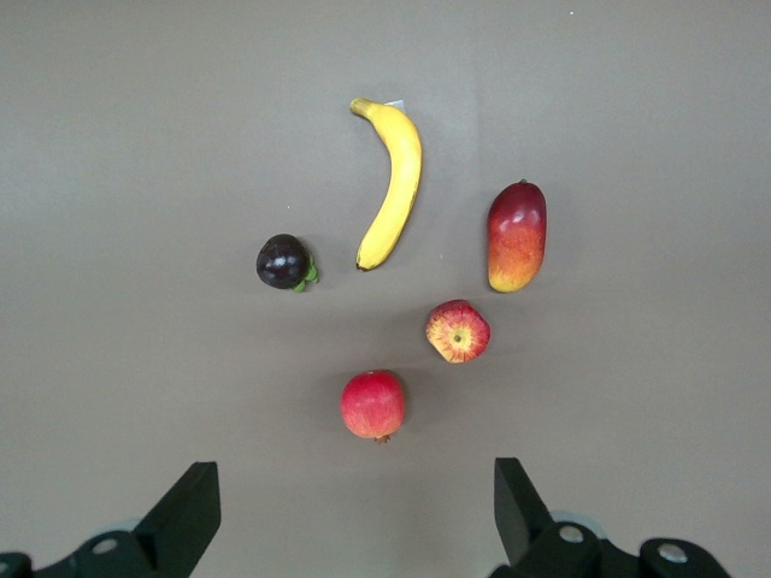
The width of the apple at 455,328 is 0.07 m.
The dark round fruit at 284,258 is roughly 0.06 m across.
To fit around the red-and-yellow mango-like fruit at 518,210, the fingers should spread 0.06 m.
